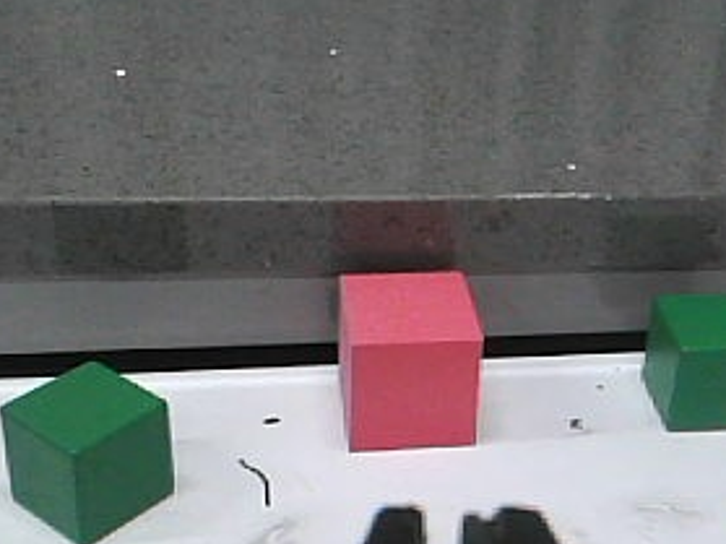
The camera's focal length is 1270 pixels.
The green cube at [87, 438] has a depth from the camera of 0.513 meters.
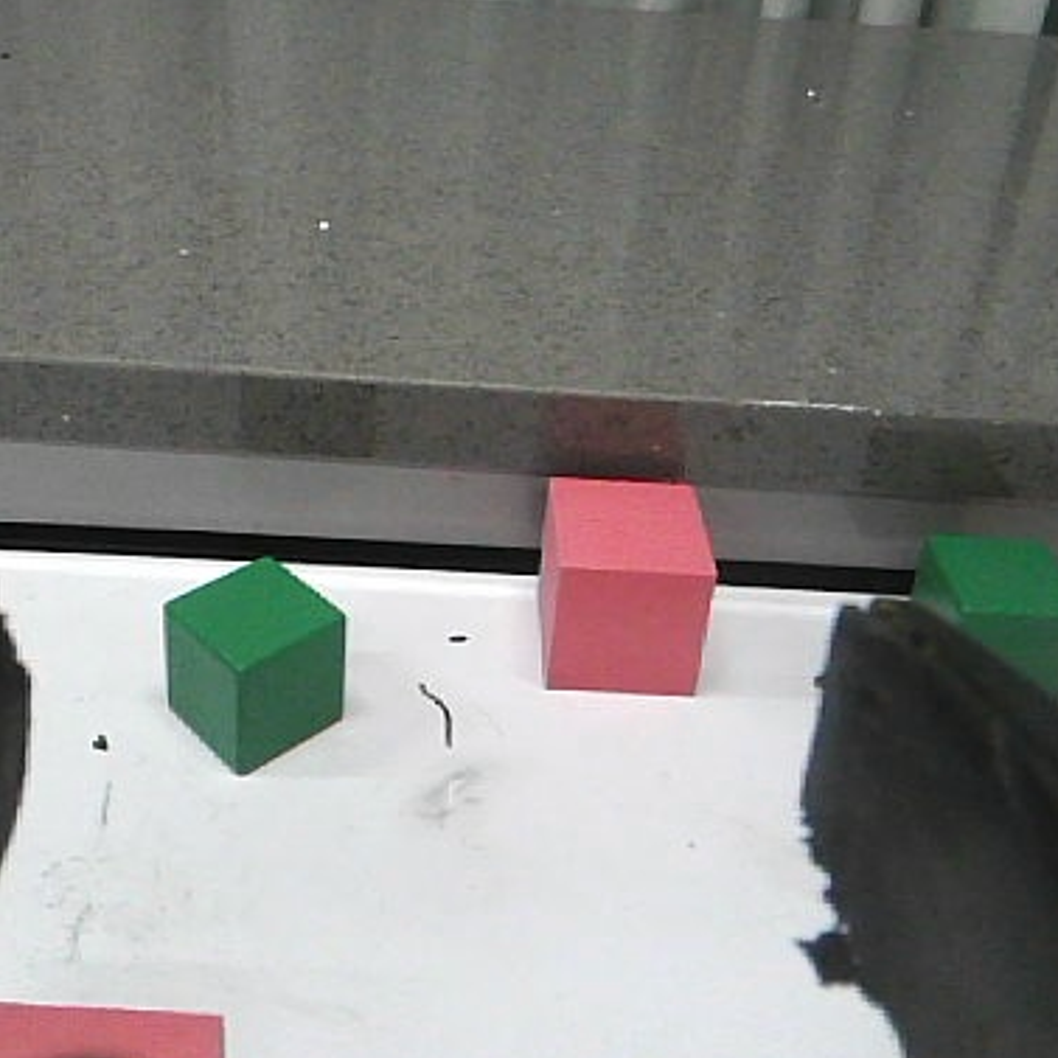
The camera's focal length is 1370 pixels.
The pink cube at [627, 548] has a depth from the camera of 0.531 meters.
